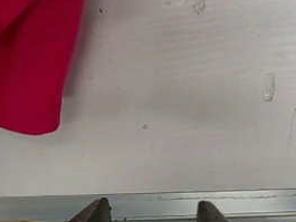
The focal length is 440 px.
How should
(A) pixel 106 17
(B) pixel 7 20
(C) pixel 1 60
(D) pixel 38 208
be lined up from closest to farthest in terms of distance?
1. (B) pixel 7 20
2. (C) pixel 1 60
3. (A) pixel 106 17
4. (D) pixel 38 208

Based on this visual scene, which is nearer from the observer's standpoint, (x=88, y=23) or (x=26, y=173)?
(x=88, y=23)

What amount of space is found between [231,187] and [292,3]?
0.100m

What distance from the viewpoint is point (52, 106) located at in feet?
0.681

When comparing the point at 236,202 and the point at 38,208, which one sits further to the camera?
the point at 38,208

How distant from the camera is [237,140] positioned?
0.231 meters

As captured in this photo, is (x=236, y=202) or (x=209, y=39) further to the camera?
(x=236, y=202)

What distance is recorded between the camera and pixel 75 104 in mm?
241

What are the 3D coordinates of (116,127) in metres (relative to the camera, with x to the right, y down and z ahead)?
(-0.017, 0.009, 0.242)

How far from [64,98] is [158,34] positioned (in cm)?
6.3

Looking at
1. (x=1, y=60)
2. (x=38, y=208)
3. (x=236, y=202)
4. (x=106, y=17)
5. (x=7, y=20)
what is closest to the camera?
(x=7, y=20)

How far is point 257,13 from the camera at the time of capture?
0.210 meters

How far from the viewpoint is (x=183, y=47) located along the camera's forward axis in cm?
22.1

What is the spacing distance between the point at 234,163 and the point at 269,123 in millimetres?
30

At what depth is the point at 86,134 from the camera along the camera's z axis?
246mm

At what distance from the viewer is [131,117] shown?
238mm

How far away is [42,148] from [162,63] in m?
0.086

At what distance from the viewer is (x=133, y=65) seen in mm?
229

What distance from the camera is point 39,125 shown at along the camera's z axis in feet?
0.691

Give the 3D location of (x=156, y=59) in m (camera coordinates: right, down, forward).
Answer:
(0.005, -0.025, 0.226)

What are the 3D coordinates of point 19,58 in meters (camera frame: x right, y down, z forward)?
(-0.056, -0.022, 0.198)

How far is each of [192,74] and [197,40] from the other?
0.055 feet

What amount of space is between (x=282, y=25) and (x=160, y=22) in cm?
5.8
